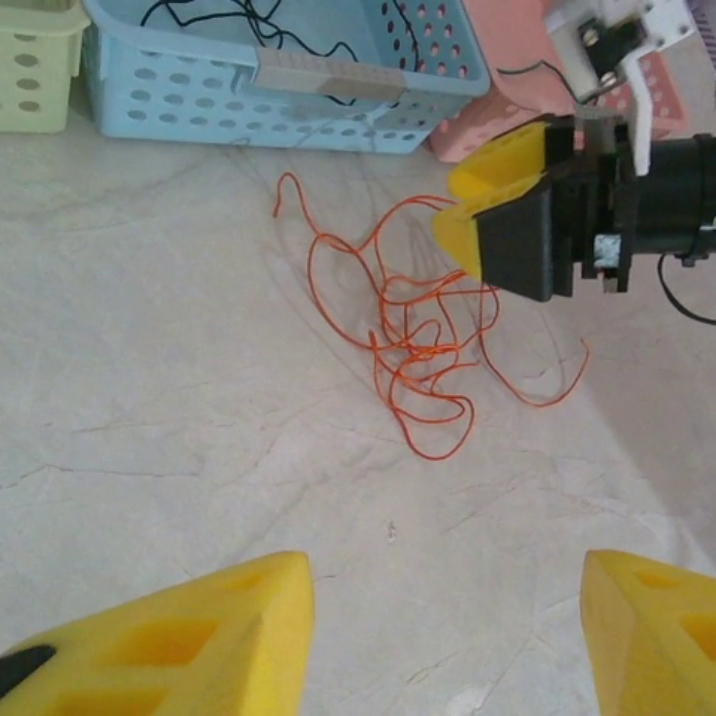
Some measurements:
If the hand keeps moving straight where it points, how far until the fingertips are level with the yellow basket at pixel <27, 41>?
approximately 188 millimetres
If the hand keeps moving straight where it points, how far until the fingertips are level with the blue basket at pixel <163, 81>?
approximately 226 millimetres
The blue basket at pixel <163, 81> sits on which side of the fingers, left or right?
left
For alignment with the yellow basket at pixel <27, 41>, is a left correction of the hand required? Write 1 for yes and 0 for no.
1
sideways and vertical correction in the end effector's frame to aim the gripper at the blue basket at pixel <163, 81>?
127 millimetres to the left, 71 millimetres up
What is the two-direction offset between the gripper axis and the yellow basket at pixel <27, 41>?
160 millimetres to the left, 85 millimetres up
